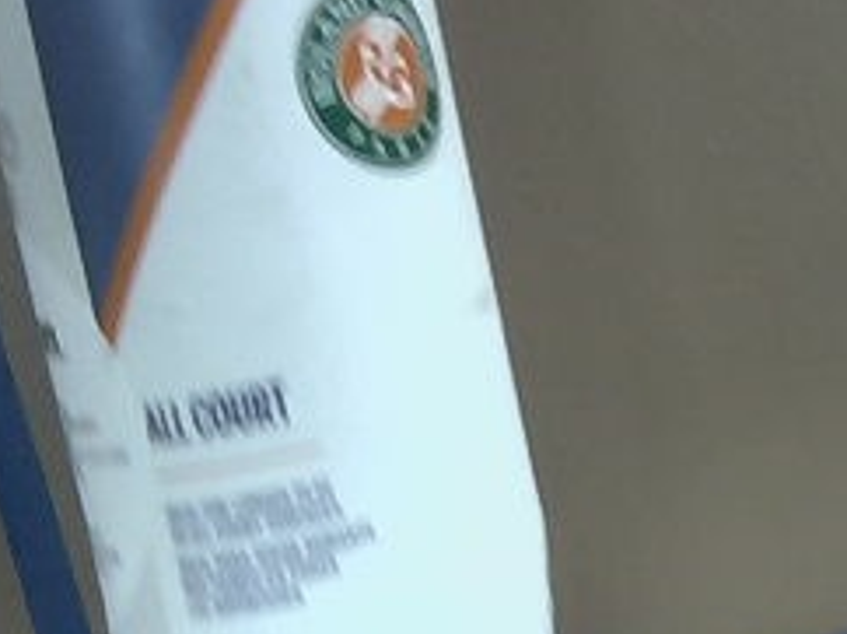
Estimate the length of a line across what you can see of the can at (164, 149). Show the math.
Real size ≈ 6.9 cm
Endpoints: (8, 187), (450, 80)
Apparent size = √((450 − 8)² + (187 − 80)²) = 455 px
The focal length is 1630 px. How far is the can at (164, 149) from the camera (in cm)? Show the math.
Distance = focal length × real size / apparent size = 1630 × 6.9 / 455 = 24.7 cm
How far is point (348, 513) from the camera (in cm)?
24.2
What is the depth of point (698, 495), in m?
0.320
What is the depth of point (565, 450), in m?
0.317
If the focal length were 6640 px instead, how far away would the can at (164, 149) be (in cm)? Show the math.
Distance = focal length × real size / apparent size = 6640 × 6.9 / 455 = 100.7 cm
